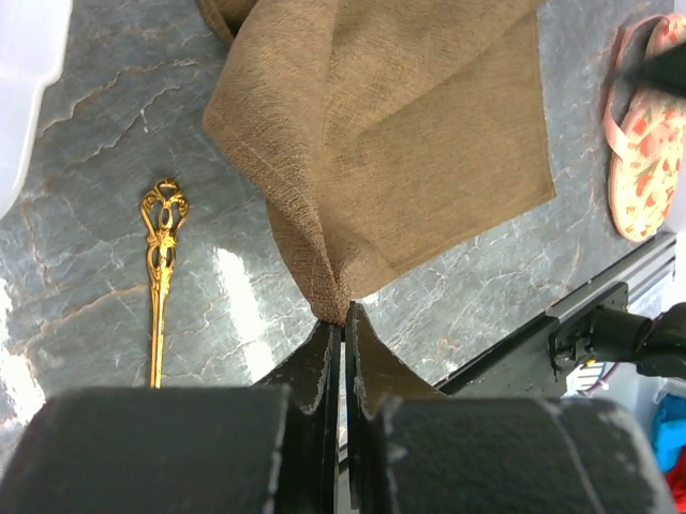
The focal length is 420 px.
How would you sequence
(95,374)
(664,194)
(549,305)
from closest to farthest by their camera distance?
1. (95,374)
2. (549,305)
3. (664,194)

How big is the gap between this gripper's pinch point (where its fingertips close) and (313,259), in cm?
2.1

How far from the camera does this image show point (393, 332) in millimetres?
360

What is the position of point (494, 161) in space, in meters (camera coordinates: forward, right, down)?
(0.400, 0.139, -0.093)

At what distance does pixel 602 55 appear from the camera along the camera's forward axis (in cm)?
49.8

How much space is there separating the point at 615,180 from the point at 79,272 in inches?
23.03

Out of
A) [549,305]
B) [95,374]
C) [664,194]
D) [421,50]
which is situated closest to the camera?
[95,374]

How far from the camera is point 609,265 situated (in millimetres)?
589

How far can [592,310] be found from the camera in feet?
1.810

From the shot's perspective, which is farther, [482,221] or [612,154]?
[612,154]

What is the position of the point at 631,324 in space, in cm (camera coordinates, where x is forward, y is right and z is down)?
(51.1, 34.8, 8.2)

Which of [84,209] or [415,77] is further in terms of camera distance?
[415,77]

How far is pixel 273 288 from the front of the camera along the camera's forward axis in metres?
0.288

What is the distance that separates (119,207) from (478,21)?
311mm

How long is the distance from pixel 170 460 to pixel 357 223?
287 millimetres

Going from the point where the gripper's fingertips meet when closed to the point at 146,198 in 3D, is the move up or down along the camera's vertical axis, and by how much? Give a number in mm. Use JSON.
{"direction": "up", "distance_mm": 52}

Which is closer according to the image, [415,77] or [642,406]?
[415,77]

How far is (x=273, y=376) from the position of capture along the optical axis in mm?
85

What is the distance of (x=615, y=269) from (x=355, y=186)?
48.6 centimetres

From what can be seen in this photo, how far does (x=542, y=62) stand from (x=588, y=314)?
322 millimetres

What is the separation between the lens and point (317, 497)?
0.064m

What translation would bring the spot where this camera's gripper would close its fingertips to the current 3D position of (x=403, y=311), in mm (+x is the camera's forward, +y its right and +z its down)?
(214, 49, 27)

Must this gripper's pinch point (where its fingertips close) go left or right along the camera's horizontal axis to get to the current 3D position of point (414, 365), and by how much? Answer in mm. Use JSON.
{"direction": "right", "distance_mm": 61}

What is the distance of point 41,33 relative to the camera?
0.390 ft

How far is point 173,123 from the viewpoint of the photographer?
0.775ft

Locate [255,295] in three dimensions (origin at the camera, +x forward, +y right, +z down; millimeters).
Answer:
(280, -62, 24)

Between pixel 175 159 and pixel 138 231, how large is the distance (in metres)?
0.046
